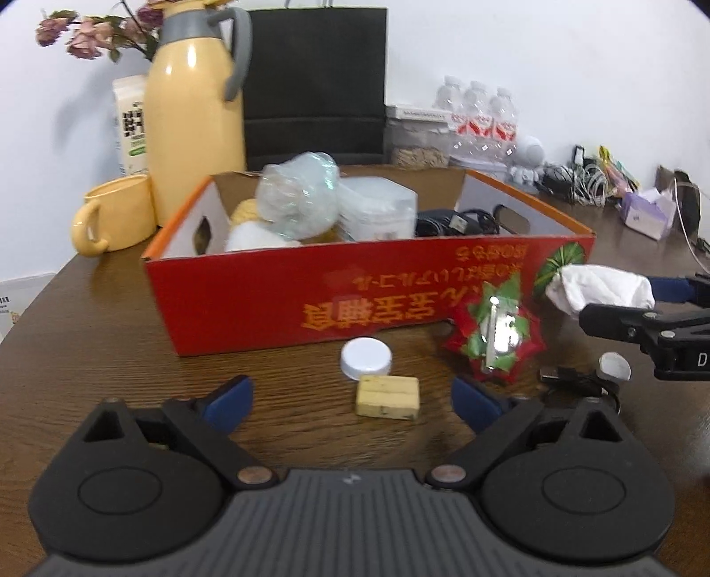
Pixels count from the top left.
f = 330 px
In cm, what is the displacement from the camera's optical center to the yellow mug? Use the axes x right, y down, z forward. (-28.4, -10.1, 32.2)
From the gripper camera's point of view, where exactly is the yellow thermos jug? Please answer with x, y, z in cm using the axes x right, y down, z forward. (-19.0, -21.2, 32.3)
